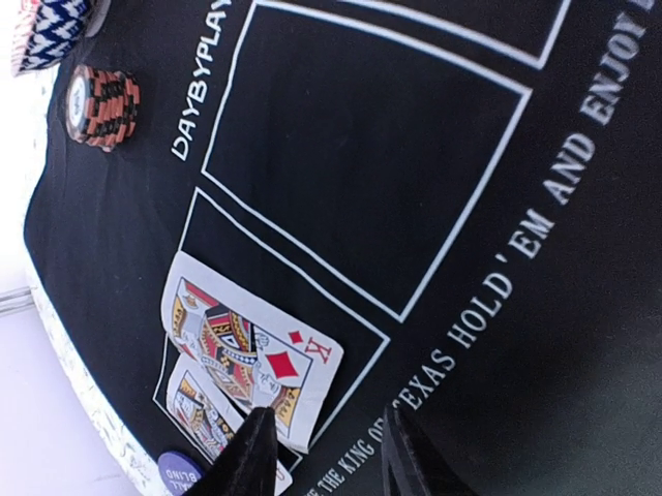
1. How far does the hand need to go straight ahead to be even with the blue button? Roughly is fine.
3 centimeters
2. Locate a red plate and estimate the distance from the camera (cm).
I can't tell, because I don't see any red plate.
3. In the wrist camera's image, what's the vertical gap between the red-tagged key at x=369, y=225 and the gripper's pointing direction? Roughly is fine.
No red-tagged key in view, so I can't say.
